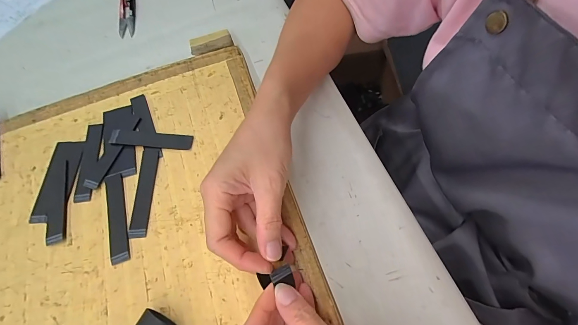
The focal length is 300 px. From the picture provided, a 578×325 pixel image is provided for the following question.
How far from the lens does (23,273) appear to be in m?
0.28

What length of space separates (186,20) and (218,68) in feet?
0.41

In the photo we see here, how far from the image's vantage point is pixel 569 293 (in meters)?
0.20

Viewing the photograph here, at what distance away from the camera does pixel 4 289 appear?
0.909 feet

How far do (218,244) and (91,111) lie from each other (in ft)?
0.84

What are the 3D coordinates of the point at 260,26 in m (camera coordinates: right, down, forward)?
(-0.040, -0.191, 0.420)

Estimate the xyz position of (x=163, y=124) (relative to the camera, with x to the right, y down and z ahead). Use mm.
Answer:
(-143, -44, 342)

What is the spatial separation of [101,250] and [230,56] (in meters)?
0.26

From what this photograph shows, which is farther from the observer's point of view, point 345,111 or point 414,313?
point 345,111

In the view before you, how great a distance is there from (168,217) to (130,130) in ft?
0.38

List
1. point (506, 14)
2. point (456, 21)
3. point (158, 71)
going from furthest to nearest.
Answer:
1. point (158, 71)
2. point (456, 21)
3. point (506, 14)

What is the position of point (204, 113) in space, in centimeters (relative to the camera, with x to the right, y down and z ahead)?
(-9.7, -5.6, 34.2)

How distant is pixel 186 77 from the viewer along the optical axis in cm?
36.7

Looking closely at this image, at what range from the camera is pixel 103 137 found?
334 millimetres

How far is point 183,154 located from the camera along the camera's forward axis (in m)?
0.32

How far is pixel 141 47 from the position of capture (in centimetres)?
42.5

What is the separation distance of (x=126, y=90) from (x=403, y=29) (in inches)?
13.10

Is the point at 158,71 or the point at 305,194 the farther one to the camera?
the point at 158,71

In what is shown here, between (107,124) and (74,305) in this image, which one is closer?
(74,305)

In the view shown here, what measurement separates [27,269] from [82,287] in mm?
63

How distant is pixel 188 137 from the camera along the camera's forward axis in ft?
1.08

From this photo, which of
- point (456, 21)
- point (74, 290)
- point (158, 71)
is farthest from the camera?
point (158, 71)

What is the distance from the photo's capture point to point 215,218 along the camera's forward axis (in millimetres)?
223
